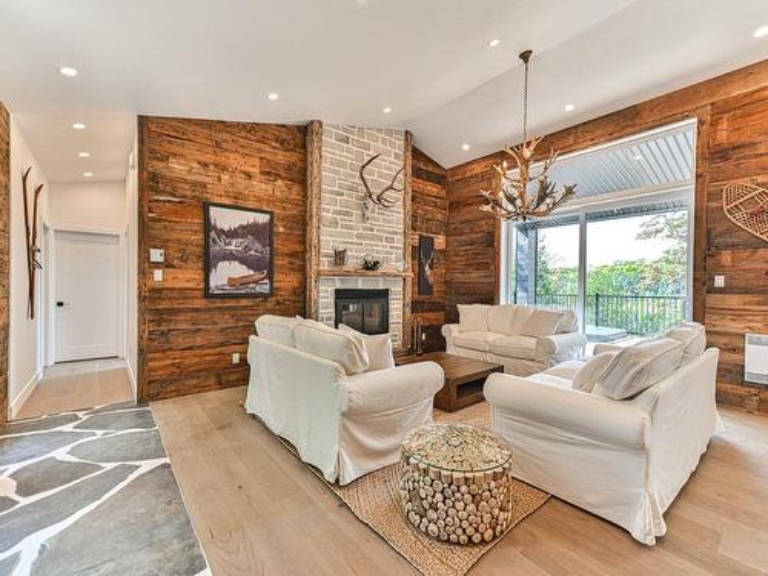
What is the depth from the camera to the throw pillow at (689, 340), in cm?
248.6
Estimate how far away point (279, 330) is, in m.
3.032
